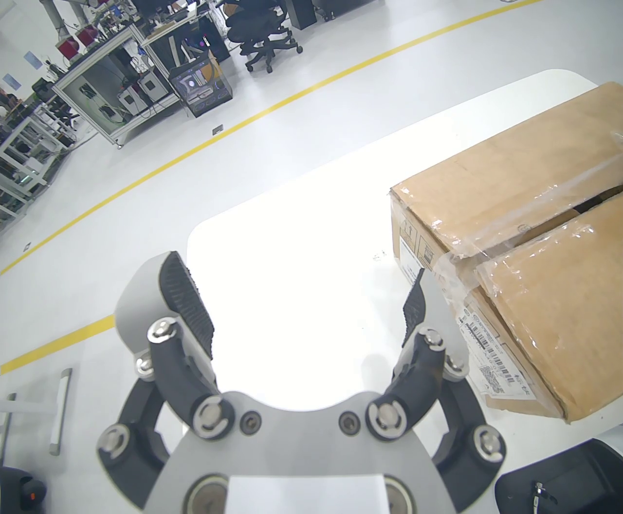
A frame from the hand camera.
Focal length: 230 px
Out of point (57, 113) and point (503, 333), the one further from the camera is point (57, 113).
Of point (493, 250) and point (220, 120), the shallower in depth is point (493, 250).
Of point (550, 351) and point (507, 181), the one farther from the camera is point (507, 181).
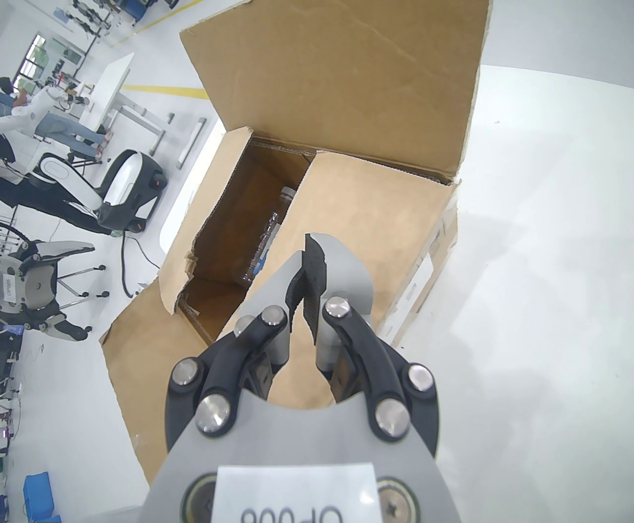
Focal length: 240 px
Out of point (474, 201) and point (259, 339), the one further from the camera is point (474, 201).
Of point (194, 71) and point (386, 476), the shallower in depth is point (386, 476).
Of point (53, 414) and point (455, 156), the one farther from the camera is point (53, 414).
